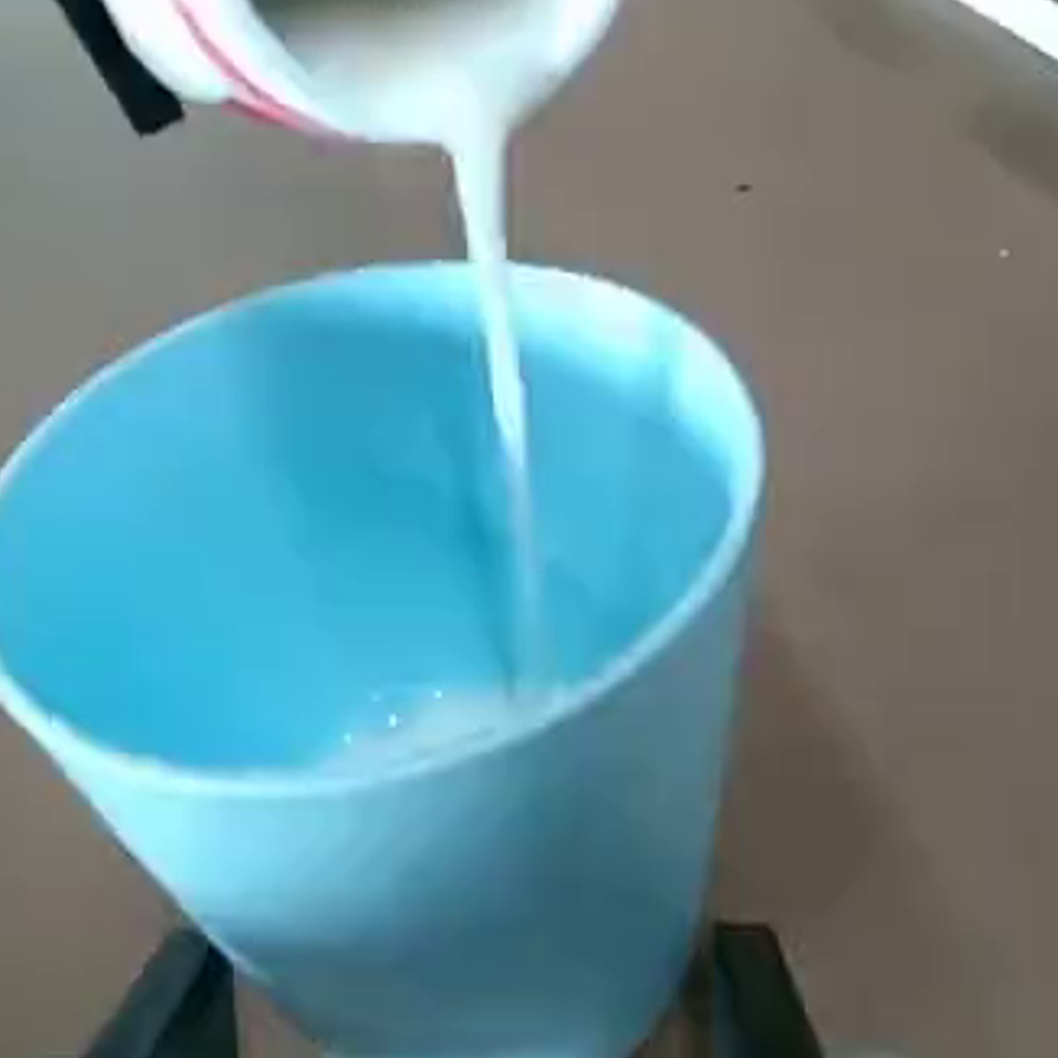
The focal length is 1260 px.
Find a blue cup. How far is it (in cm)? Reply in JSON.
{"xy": [238, 592], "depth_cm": 15.5}
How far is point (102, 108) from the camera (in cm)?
42.6
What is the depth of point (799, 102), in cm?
36.2
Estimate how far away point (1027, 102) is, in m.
0.344
